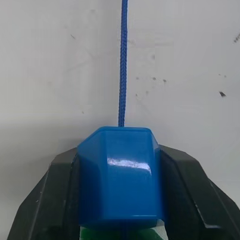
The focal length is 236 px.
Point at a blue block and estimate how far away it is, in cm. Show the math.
Pixel: (120, 175)
Edges: (121, 126), (121, 227)
Span in pixels = 227 - 126 = 101 px
Real span ≈ 3.5 cm
Depth = focal length · real span / span in pixels = 236 · 3.5 / 101 = 8.2 cm
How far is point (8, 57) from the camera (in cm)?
10.7
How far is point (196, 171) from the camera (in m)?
0.07
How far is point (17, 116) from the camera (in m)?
0.10
